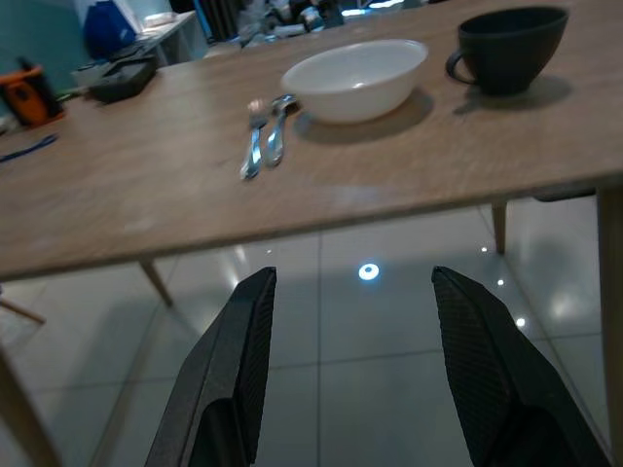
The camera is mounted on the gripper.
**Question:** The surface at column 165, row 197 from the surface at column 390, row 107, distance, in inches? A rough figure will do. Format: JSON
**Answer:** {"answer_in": 10}

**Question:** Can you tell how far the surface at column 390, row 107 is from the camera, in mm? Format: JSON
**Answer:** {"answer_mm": 405}

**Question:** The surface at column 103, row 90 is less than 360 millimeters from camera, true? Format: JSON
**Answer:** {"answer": false}

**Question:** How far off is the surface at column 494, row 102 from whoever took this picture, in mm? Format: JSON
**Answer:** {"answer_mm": 391}

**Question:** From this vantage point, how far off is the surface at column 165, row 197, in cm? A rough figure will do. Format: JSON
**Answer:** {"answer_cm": 39}

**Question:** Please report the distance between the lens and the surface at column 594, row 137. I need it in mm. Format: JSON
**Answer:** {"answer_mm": 309}

